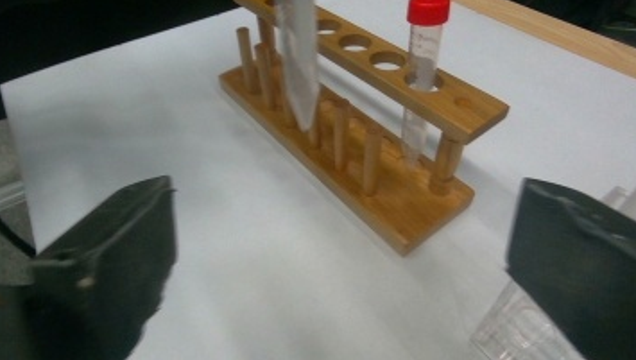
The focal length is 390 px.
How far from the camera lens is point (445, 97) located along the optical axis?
0.218 metres

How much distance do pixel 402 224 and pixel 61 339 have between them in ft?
0.685

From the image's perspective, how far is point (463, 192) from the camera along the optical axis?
0.867ft

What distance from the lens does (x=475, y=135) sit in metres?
0.204

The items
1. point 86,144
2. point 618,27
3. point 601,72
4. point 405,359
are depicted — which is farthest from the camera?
point 618,27

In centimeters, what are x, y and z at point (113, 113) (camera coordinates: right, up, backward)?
(-19.2, 6.2, -35.6)

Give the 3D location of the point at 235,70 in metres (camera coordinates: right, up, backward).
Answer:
(-0.079, 0.105, -0.370)

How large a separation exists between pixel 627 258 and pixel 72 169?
349mm

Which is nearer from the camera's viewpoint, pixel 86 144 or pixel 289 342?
pixel 289 342

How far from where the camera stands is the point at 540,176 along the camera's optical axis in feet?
0.959

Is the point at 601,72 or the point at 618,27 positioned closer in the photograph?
the point at 601,72

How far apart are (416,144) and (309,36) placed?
0.122 m

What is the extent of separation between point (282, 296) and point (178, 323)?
61 mm

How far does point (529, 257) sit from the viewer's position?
3.22 inches

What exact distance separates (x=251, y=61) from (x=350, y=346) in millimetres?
229

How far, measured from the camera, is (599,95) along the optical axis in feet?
1.160

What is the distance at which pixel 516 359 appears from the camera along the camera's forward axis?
0.675ft

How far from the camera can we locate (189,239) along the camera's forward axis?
0.260 metres

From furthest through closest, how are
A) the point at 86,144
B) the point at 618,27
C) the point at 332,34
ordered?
the point at 618,27 → the point at 86,144 → the point at 332,34

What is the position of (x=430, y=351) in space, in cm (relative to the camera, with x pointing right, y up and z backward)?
(6.0, -9.2, -21.1)

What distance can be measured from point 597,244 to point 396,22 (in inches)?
17.26

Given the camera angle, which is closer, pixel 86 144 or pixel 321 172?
pixel 321 172

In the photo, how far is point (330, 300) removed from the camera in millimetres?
231
